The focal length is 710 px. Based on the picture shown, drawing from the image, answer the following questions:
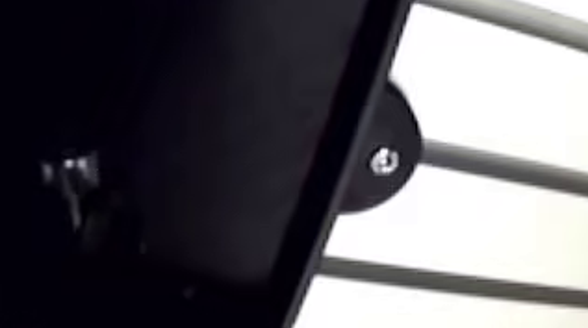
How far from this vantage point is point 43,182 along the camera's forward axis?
0.203 metres

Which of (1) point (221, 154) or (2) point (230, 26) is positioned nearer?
(2) point (230, 26)

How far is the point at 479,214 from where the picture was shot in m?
0.238

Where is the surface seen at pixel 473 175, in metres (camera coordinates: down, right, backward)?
(0.004, 0.060, -0.230)

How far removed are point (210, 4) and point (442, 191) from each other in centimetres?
9.9

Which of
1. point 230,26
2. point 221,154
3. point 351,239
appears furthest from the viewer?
point 351,239

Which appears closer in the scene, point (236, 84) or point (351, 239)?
point (236, 84)

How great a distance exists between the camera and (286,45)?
193 millimetres

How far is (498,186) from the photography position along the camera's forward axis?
233 millimetres

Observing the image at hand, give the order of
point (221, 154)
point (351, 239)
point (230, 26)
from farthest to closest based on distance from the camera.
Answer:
point (351, 239)
point (221, 154)
point (230, 26)

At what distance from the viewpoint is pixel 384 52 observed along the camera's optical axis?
0.601ft

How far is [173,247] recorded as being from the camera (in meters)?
0.224

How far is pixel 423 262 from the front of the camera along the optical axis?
246 millimetres

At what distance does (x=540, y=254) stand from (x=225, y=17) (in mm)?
147

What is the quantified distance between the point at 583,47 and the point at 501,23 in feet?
0.105

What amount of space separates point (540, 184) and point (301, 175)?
0.286 feet

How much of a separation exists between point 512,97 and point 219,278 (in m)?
0.111

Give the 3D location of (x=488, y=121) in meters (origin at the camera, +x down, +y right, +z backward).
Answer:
(-0.013, 0.062, -0.219)

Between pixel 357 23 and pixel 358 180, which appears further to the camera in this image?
pixel 358 180

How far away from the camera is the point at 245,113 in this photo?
202mm

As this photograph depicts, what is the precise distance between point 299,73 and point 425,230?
0.076 m

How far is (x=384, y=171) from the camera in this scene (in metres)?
0.212

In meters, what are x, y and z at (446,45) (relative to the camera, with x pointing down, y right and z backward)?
(-0.034, 0.045, -0.204)
